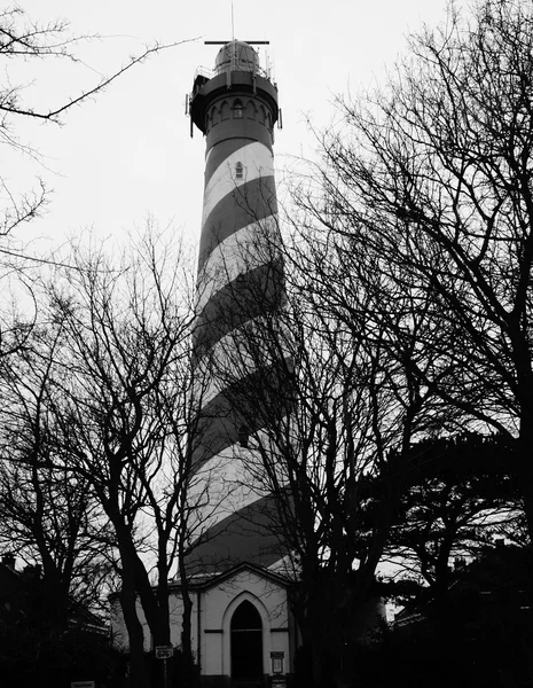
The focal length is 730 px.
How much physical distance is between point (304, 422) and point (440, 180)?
17.0 feet

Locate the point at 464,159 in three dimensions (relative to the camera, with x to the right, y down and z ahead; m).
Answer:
(1.82, -1.69, 6.74)

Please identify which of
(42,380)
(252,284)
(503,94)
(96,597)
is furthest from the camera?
(96,597)

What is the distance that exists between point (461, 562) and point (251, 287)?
13298 millimetres

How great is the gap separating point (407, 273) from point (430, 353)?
1.28 meters

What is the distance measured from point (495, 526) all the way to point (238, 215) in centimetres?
1221

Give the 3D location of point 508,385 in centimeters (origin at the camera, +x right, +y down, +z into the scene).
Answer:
(239, 41, 724)

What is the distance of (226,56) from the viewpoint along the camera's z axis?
29.4 metres

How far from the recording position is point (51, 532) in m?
19.2

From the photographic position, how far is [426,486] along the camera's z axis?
65.5ft

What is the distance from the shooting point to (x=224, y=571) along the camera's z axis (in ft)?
71.7

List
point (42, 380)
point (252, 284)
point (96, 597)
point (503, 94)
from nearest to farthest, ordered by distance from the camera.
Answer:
point (503, 94), point (252, 284), point (42, 380), point (96, 597)

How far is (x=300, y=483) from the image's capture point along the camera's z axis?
1097 centimetres

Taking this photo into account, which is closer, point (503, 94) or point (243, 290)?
point (503, 94)

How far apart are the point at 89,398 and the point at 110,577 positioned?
588 inches

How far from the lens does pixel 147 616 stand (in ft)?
39.6

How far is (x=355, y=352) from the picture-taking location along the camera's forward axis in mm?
9344

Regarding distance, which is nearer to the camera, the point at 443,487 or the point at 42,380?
the point at 42,380

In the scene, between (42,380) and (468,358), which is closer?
(468,358)

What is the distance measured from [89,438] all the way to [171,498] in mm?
1846

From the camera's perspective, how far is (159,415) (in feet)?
40.1

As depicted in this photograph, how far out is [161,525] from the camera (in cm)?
1277

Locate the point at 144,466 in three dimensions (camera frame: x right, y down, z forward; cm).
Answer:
(-207, 208, 1250)
